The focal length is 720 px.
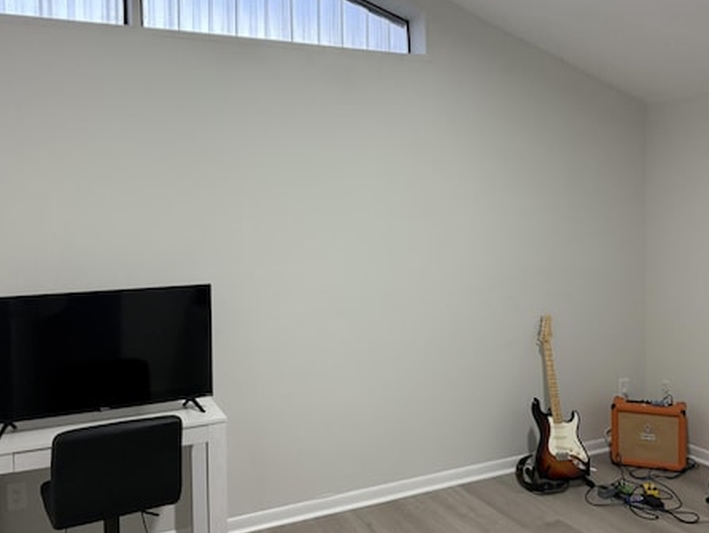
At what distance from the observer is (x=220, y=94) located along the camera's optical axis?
329cm

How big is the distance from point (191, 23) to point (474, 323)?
2121 mm

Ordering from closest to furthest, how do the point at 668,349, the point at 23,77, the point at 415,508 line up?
the point at 23,77
the point at 415,508
the point at 668,349

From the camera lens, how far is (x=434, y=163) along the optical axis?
12.4 feet

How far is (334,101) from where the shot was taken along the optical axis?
11.6 ft

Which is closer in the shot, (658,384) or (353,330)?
(353,330)

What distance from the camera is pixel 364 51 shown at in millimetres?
3582

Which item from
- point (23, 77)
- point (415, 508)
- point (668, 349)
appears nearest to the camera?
point (23, 77)

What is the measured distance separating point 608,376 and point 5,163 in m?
3.46

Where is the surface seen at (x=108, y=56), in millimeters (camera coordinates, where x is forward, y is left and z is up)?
(3086, 1044, 895)

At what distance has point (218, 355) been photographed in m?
3.37

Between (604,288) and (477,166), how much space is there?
46.2 inches

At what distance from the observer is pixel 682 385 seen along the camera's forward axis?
4256mm

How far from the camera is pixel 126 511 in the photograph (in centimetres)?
253

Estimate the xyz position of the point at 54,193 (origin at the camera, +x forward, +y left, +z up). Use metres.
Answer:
(3.03, 1.23, 0.30)

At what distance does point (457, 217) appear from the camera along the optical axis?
3.87 m

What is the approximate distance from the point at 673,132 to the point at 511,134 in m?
1.05

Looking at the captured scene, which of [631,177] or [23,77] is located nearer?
[23,77]

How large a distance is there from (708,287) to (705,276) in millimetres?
67

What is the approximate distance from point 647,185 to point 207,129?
2.74 m

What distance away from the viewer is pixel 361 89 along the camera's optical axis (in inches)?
141

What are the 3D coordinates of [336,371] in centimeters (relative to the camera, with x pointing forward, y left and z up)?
(363, 9, -52)
